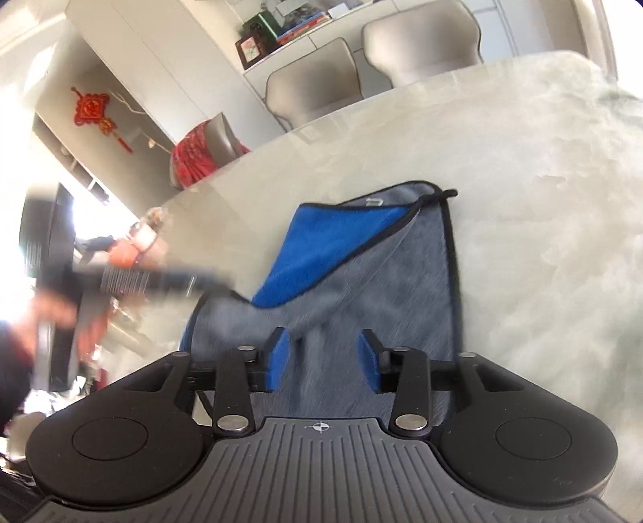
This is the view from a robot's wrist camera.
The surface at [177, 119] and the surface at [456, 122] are 1801 mm apart.
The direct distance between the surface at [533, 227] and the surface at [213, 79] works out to 1672 mm.
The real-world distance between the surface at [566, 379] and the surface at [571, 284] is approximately 69 mm.
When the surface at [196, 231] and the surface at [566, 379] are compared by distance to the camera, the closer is the surface at [566, 379].
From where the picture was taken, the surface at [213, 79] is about 1326 mm away.
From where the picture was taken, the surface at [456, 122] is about 360 mm away.
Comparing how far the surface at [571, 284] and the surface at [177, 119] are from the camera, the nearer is the surface at [571, 284].
